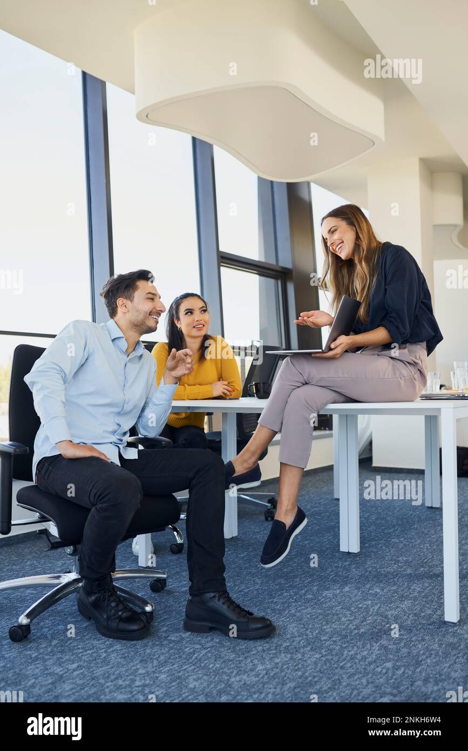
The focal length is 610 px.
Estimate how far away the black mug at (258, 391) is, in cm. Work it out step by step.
Endpoints: (248, 390), (271, 390)
Physical size ≈ 11.7 cm
Apparent size = 271 - 248 = 23 px
Distance from the camera = focal length · physical size / apparent size = 610 · 11.7 / 23 = 310.3 cm
